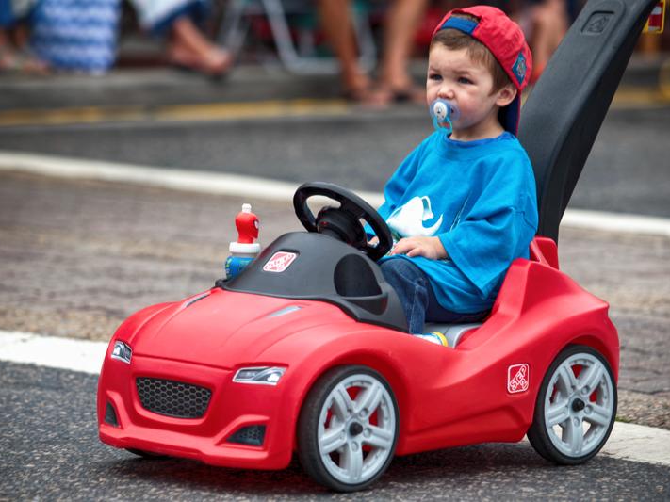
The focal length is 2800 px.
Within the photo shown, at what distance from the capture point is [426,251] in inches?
296

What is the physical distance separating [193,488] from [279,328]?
1.73 ft

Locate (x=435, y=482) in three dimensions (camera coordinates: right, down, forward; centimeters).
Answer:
(26, 60, 720)

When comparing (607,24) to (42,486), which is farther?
(607,24)

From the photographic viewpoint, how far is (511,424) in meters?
7.39

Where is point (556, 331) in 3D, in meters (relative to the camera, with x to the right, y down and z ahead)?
(0.59, 0.22, 7.45)

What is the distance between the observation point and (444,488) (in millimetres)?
7093

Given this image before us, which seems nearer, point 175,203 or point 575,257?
point 575,257

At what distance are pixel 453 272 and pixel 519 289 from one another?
0.20 meters

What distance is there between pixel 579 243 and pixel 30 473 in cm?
815

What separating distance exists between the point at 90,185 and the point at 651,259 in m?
4.78

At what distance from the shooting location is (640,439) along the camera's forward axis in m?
8.11

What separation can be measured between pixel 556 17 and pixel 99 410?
19.7 meters

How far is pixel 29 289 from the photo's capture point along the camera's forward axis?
12209 millimetres

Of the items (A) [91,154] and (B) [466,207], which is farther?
(A) [91,154]

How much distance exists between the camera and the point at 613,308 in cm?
1194

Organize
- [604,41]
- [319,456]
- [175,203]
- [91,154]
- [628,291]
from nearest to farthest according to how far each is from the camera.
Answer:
[319,456] < [604,41] < [628,291] < [175,203] < [91,154]

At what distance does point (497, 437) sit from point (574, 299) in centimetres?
50

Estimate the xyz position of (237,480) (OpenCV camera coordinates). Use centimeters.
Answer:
(-25, 59, 714)

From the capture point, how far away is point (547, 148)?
8.14 m

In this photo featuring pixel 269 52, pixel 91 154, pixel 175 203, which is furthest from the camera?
pixel 269 52

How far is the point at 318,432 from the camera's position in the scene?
21.7 feet

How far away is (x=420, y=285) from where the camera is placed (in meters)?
7.48
